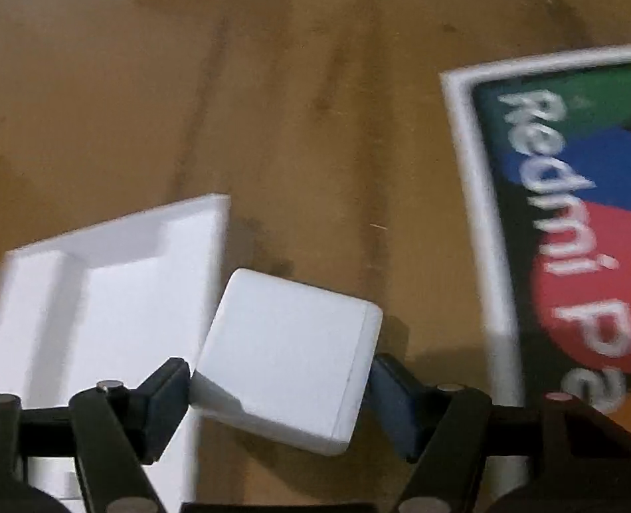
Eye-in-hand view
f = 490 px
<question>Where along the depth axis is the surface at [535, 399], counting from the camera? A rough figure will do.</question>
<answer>141 mm</answer>
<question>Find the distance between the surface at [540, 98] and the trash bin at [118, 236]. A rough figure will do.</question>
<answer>no trash bin visible</answer>
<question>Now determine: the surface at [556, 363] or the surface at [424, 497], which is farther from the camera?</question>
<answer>the surface at [556, 363]</answer>
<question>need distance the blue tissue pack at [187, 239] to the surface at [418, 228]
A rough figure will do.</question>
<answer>no blue tissue pack in view</answer>
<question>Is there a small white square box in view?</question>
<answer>yes</answer>
